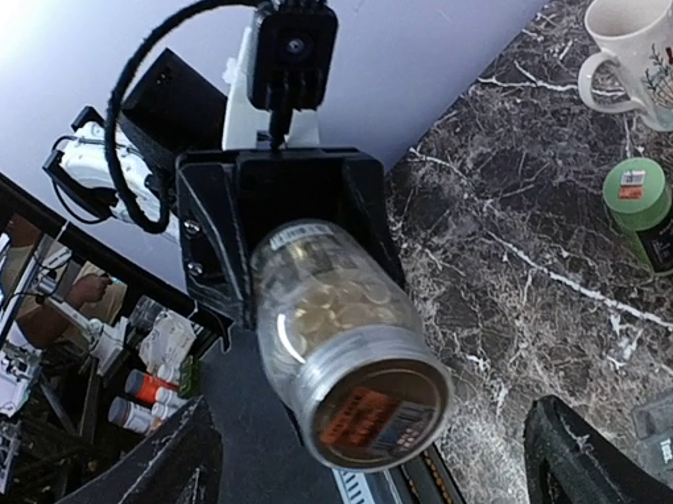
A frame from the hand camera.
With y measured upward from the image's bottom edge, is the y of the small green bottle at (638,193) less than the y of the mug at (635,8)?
yes
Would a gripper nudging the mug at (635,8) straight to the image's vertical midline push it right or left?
left
